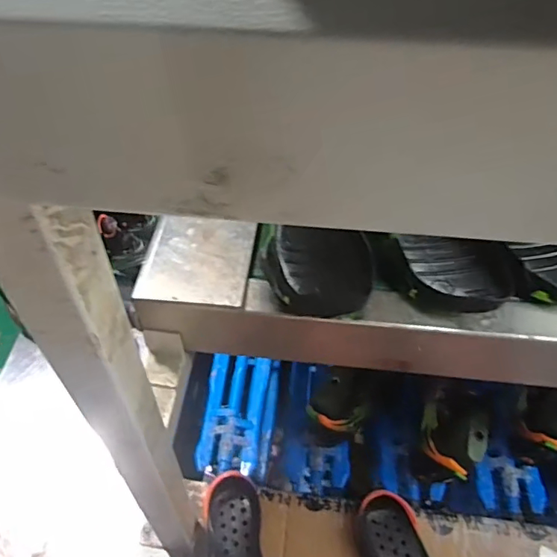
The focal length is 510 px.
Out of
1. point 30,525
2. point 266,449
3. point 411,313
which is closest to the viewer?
point 411,313

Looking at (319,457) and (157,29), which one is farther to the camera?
(319,457)

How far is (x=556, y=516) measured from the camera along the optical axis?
902 mm

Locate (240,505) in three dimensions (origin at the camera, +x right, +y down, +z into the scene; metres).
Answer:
(-0.052, 0.304, 0.675)

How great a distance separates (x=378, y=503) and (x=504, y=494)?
203 millimetres

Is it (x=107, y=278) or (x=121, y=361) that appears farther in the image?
(x=121, y=361)

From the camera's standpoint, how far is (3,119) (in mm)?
146

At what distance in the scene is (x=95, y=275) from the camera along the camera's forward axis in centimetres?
26.6

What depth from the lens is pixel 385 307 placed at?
1.496 feet

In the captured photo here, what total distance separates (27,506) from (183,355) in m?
0.406

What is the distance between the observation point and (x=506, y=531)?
0.682 metres

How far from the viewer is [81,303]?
0.254 m

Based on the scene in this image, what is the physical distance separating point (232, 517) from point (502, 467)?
0.409 meters

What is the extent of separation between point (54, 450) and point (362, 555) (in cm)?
46.1

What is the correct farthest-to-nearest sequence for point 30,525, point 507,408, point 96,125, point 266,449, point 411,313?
point 266,449, point 507,408, point 30,525, point 411,313, point 96,125

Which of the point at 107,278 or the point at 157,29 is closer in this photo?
the point at 157,29

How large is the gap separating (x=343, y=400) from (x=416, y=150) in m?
0.644

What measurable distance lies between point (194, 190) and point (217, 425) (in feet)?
2.386

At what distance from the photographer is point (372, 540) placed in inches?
25.76

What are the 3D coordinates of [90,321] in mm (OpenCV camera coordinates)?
(-100, 23, 267)

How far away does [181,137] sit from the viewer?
0.143 metres

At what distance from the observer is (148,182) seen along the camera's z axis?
0.516 ft

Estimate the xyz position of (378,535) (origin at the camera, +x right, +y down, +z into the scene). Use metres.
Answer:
(0.128, 0.333, 0.660)
